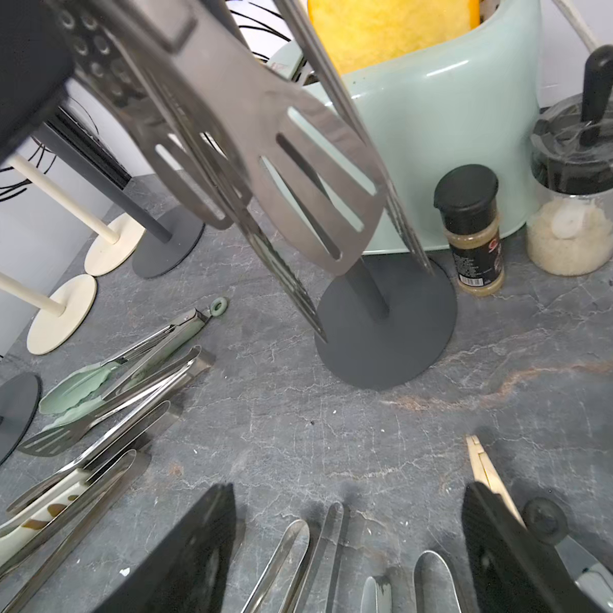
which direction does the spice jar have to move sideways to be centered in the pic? left
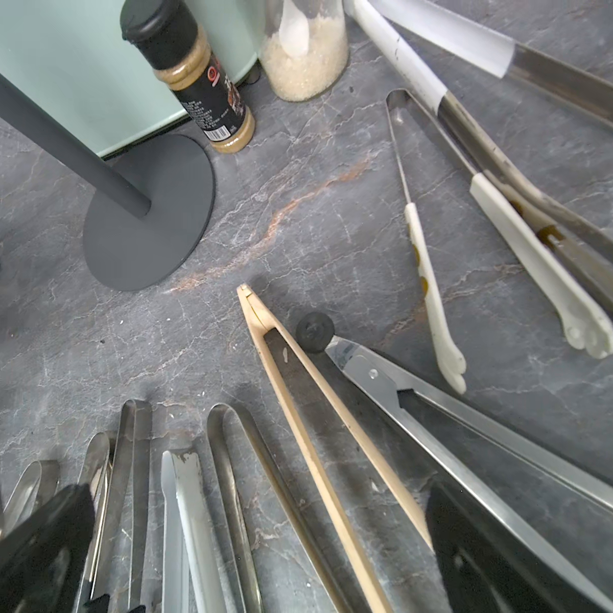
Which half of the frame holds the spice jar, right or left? left
